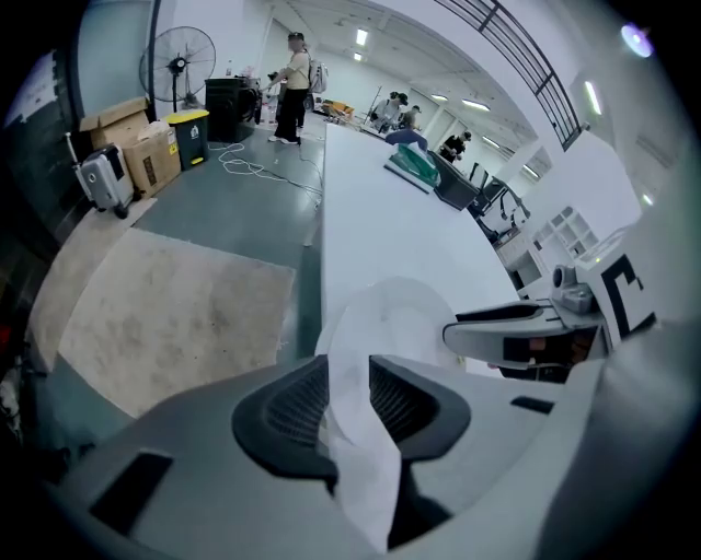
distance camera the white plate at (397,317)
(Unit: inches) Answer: 5.5
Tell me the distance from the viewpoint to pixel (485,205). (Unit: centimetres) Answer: 220.5
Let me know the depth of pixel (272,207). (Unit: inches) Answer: 45.9
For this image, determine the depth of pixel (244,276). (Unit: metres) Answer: 0.830
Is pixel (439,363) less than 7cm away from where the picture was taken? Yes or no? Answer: No.
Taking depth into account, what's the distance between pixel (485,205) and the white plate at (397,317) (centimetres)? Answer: 334.7
